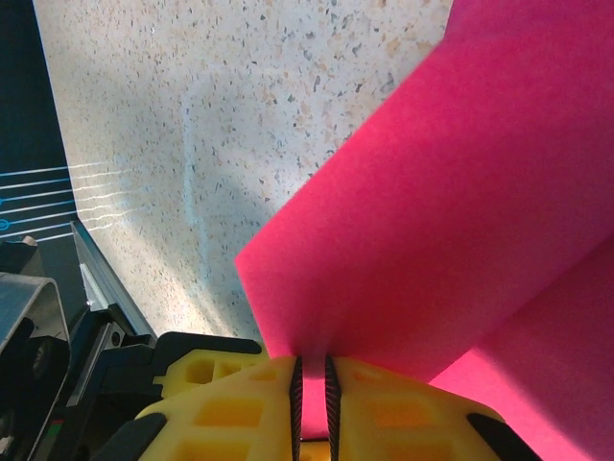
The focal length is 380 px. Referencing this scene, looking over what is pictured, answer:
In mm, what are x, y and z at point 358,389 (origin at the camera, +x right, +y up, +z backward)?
(9, -29, -71)

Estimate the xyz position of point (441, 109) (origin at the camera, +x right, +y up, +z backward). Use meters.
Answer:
(0.025, 0.023, -0.069)

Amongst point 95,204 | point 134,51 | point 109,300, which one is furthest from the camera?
point 109,300

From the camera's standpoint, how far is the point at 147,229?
0.290 m

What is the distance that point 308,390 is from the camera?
4.07 inches

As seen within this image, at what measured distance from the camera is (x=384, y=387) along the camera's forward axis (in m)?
0.071

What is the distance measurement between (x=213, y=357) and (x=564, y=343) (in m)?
0.112

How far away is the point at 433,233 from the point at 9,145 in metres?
0.618

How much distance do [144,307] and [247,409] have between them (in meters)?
0.332

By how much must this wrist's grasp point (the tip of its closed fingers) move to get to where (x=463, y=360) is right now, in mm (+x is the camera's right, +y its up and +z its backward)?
(39, 2, -3)

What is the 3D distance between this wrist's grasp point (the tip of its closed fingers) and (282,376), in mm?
19

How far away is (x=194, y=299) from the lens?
246 mm

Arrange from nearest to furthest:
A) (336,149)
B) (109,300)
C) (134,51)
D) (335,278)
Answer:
(335,278) → (336,149) → (134,51) → (109,300)

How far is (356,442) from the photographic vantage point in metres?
0.055

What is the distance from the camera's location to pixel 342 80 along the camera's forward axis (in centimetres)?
10.7

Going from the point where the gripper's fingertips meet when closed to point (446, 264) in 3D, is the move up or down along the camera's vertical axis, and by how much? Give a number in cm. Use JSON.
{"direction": "up", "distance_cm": 2.8}

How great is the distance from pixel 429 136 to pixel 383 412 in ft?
0.170

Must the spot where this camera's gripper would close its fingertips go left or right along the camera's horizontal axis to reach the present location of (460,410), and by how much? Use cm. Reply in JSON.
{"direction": "right", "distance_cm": 2.4}

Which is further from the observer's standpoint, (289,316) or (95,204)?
(95,204)

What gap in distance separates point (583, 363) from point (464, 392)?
3.0cm

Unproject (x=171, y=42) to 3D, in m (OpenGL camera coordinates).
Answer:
(-0.068, 0.094, -0.183)

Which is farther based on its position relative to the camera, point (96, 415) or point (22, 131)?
point (22, 131)

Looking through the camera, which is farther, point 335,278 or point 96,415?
point 96,415

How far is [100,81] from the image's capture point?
0.291 metres

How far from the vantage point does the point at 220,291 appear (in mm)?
211

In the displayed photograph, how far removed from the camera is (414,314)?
8.5 cm
